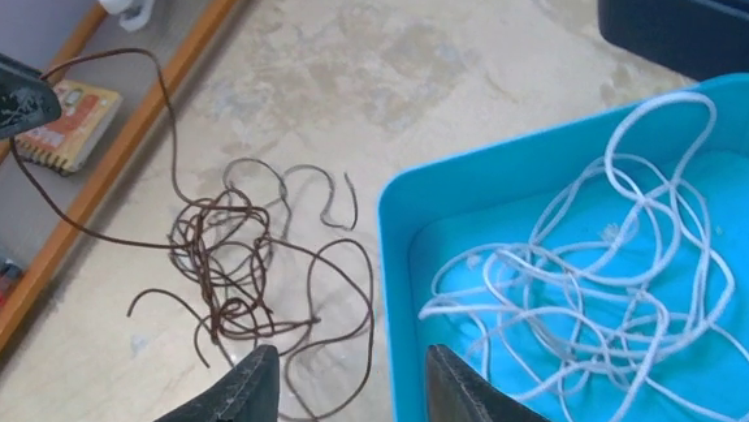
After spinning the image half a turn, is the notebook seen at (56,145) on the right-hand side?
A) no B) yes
B
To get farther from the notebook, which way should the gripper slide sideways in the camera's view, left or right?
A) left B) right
B
